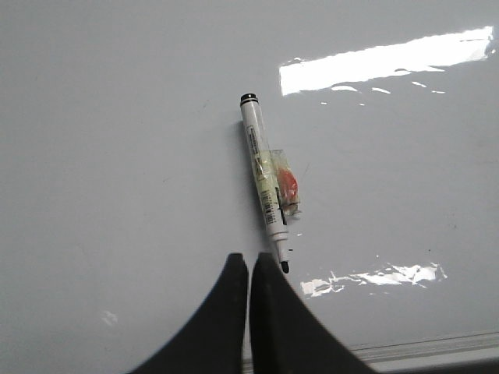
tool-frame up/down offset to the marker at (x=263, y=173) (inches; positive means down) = 1
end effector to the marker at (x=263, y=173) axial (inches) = 6
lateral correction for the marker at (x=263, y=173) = right
